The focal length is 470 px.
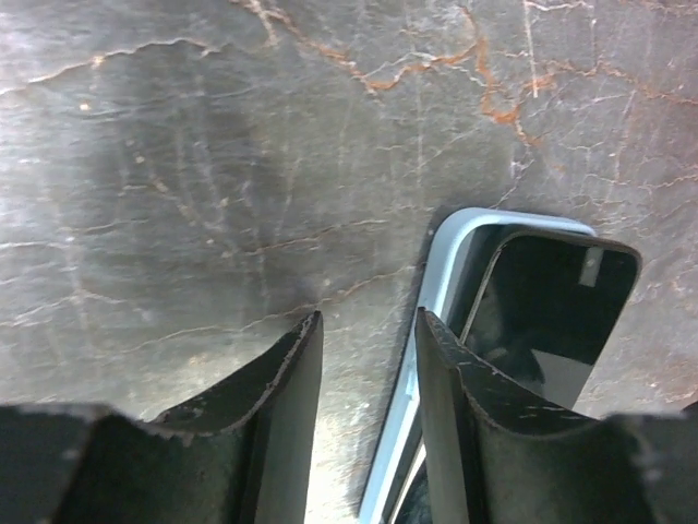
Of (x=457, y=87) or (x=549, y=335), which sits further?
(x=549, y=335)

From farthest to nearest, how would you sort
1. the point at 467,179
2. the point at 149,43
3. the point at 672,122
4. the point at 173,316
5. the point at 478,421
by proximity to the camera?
the point at 672,122, the point at 467,179, the point at 173,316, the point at 149,43, the point at 478,421

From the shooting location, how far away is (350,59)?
124mm

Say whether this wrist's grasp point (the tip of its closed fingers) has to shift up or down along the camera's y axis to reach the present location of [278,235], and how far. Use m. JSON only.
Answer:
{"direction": "up", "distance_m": 0.027}

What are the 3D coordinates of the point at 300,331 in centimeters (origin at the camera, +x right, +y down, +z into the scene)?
(-1.2, 1.8, 12.2)

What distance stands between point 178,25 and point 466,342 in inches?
4.82

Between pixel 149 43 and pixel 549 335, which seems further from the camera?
pixel 549 335

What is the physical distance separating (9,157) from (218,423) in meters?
0.078

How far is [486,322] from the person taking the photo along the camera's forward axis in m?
0.158

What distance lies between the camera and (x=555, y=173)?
17.2 cm

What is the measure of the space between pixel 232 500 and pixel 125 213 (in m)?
0.082

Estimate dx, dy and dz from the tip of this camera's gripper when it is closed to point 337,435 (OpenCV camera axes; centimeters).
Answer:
(-1.0, 4.6, 2.9)

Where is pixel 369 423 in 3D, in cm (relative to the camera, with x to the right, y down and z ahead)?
(0.8, 6.3, 18.4)

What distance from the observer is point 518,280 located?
157 mm

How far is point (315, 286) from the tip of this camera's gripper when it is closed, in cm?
2.0

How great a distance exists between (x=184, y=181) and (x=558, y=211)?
0.138 meters

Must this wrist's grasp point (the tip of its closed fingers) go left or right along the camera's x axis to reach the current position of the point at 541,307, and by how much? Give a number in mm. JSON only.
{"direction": "right", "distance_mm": 63}

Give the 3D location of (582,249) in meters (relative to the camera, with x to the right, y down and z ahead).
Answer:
(0.083, -0.004, 0.162)

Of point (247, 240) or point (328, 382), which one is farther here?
point (328, 382)

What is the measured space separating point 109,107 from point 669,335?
298 mm

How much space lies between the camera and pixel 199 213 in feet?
0.406

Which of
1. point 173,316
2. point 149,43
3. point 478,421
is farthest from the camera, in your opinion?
point 173,316

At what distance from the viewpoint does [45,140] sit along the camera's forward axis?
10.4cm

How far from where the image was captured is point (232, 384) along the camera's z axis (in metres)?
0.088

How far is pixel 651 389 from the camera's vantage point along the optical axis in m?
0.283

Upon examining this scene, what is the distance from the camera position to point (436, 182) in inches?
5.96

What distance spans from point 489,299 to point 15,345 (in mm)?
133
